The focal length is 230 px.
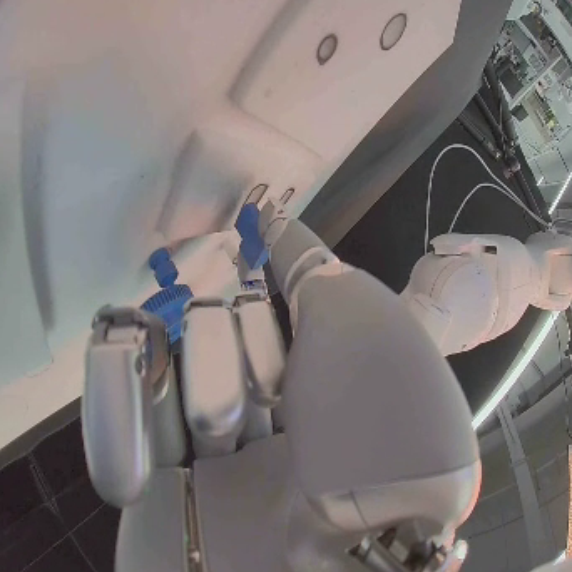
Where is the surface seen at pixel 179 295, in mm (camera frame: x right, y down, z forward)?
(-85, 5, 171)

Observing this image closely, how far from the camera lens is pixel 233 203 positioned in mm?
138

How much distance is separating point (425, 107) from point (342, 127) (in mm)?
202

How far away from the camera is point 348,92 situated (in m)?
0.123

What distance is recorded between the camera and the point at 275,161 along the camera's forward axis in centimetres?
13.7

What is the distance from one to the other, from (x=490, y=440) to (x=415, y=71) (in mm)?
3229

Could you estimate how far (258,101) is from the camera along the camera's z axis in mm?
89

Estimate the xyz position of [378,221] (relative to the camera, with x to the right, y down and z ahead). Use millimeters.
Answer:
(258, -148, 591)

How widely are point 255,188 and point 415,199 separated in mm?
560

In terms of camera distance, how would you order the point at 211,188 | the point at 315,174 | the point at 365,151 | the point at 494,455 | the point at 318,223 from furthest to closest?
the point at 494,455 → the point at 318,223 → the point at 365,151 → the point at 315,174 → the point at 211,188

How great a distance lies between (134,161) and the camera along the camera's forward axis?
76 mm

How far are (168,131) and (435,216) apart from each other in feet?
2.107

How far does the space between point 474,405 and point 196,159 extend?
4.573ft

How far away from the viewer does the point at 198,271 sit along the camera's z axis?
187mm

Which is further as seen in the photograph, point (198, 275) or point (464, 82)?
point (464, 82)

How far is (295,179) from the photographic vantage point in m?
0.170

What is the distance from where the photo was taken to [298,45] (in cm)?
7.6

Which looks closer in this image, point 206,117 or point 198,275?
point 206,117

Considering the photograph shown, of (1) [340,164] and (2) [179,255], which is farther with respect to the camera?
(1) [340,164]

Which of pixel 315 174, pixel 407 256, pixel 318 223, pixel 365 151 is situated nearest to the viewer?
pixel 315 174

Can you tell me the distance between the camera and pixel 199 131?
88mm

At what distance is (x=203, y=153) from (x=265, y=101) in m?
0.034

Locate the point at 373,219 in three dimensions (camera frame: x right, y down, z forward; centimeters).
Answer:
(24.5, -15.2, 59.7)
